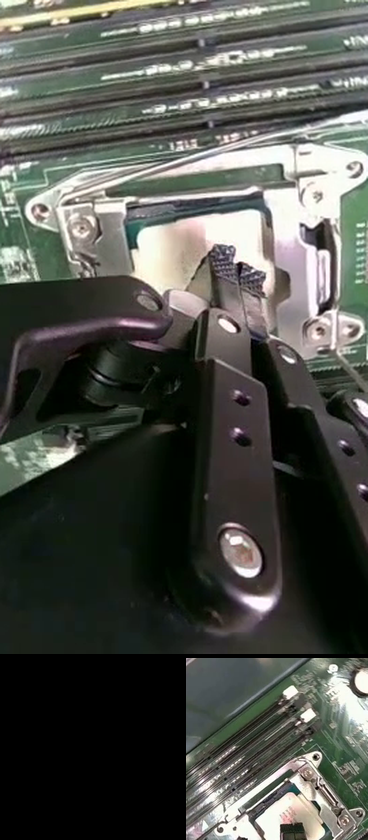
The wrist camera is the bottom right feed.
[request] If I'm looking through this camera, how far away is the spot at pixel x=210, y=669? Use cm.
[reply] About 9.0 cm.
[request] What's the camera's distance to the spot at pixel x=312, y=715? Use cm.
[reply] Maybe 15.9 cm.
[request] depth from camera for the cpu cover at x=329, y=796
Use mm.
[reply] It's 173 mm away.
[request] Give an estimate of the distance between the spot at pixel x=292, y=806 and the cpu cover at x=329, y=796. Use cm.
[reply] Looks like 2.9 cm.
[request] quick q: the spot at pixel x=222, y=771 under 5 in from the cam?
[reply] no
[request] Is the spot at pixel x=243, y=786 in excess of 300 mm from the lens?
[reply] no
